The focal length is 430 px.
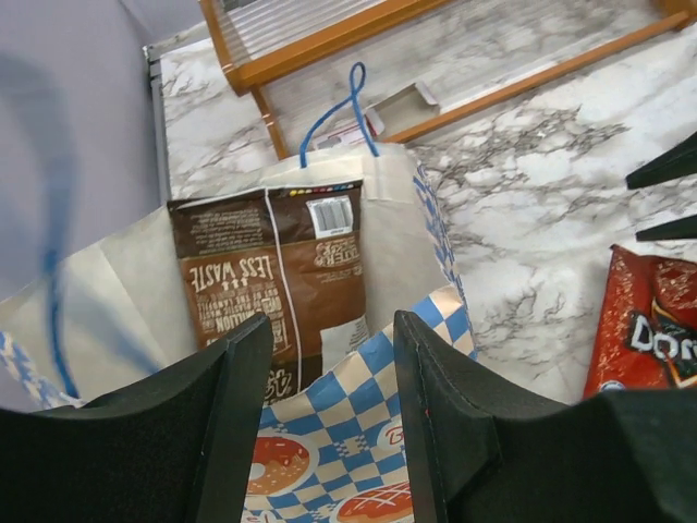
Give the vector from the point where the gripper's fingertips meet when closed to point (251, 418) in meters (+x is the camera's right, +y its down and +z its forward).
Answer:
(-0.020, 0.023, -0.033)

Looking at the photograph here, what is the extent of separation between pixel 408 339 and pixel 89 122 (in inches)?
20.34

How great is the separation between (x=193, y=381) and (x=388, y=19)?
38.6 cm

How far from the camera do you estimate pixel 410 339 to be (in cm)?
11.5

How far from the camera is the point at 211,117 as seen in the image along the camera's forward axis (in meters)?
0.58

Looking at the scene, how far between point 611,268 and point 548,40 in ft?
0.99

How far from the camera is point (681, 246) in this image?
42.5cm

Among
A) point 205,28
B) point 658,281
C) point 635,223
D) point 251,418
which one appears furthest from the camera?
point 205,28

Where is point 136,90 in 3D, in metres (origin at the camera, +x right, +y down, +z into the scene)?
(-0.305, -0.249, 0.597)

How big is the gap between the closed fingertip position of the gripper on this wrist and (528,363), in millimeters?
338

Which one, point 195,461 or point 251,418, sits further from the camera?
point 251,418

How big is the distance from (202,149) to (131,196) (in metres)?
0.11

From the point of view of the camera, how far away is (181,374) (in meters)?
0.09

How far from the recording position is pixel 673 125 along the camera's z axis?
1.507 feet

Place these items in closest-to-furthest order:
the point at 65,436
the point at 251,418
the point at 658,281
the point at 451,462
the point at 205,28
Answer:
the point at 65,436 → the point at 451,462 → the point at 251,418 → the point at 658,281 → the point at 205,28

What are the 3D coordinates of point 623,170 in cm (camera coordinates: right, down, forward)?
(29.3, -10.4, 45.6)

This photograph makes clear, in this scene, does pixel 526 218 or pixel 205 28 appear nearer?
pixel 526 218

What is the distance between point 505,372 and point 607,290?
123 mm

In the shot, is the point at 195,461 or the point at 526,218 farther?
the point at 526,218

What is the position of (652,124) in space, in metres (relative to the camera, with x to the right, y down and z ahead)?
(0.330, -0.157, 0.464)

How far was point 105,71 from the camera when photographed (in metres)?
0.53

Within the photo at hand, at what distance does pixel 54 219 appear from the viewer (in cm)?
39.9

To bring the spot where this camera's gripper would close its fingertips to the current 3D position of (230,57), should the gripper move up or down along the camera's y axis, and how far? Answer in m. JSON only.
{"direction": "up", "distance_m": 0.206}

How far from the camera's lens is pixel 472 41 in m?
0.54

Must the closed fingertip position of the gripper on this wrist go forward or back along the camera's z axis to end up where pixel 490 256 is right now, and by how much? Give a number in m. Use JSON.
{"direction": "forward", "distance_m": 0.310}

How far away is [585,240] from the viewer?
445mm

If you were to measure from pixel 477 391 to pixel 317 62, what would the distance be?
582mm
